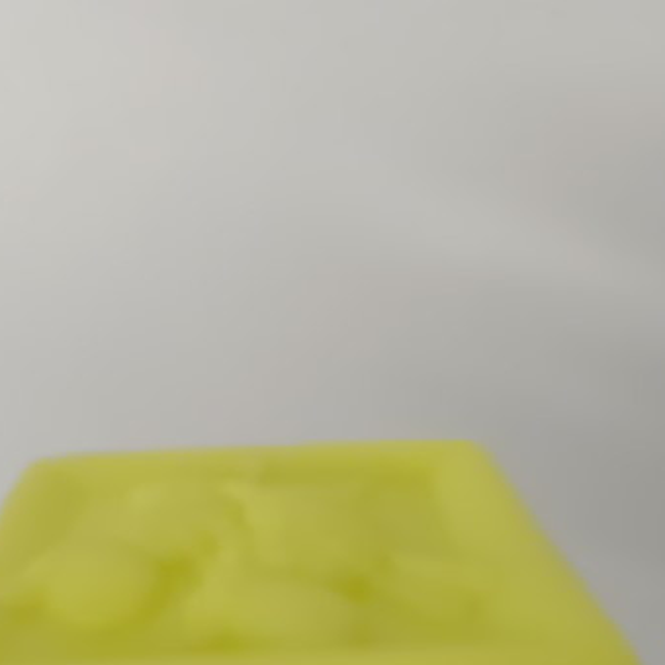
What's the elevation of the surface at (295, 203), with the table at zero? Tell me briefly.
Its height is 0.0 inches.

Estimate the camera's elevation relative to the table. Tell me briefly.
The camera is at 14.0 inches.

